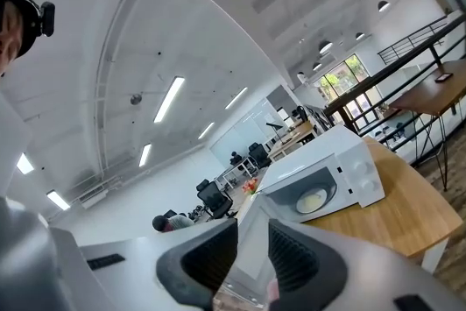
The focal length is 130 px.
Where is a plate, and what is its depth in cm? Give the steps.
Position in the image: (312, 199)
Edge pixels: (296, 209), (327, 193)
Size in pixels = √((327 − 296)² + (209 − 193)²) = 35 px
Actual size ≈ 15.9 cm
Depth = focal length × actual size / size in pixels = 130 × 15.9 / 35 = 59.1 cm
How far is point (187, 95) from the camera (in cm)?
348.1
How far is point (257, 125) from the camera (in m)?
5.332
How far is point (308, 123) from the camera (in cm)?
248.4
